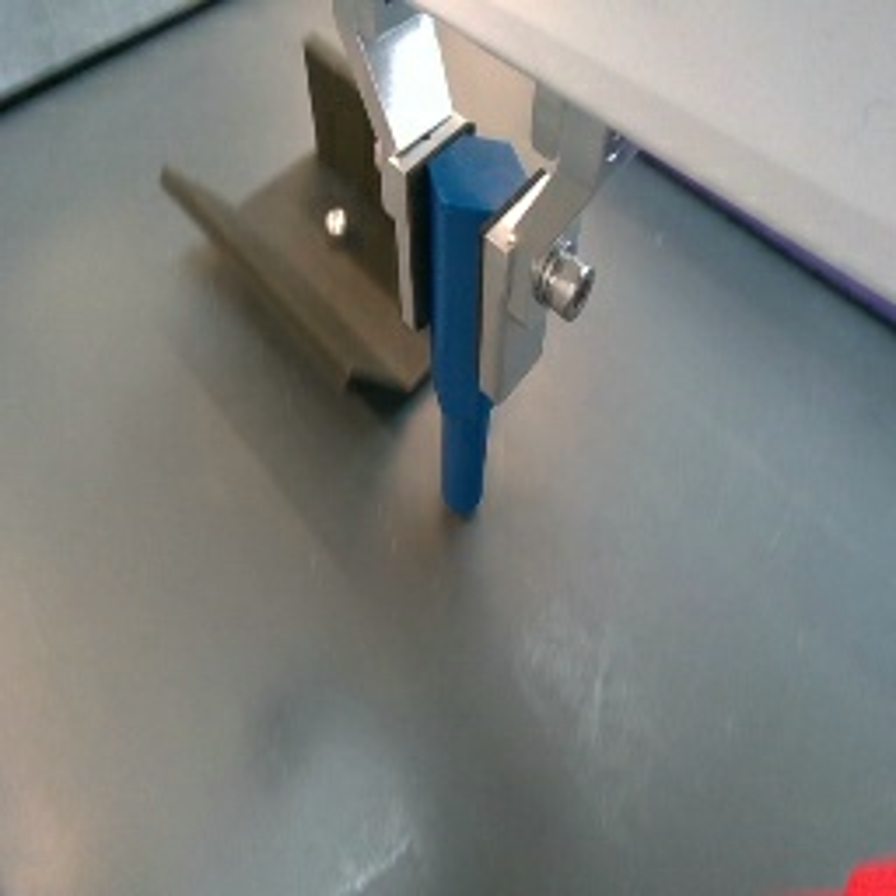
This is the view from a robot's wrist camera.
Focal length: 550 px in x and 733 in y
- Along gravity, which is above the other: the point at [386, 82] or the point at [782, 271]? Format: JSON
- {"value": "point at [386, 82]"}
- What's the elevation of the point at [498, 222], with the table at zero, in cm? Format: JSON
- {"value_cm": 10.2}
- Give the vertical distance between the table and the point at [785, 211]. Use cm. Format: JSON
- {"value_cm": 13.9}
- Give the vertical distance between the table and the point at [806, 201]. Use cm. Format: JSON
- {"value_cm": 14.1}
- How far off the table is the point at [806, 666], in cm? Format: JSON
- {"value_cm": 0.0}
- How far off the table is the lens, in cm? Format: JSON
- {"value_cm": 18.0}
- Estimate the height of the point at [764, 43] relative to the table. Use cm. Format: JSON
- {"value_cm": 15.0}
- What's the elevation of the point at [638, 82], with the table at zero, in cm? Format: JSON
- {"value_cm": 14.1}
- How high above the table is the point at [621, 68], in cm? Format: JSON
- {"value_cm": 14.1}
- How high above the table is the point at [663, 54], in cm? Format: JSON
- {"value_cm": 14.5}
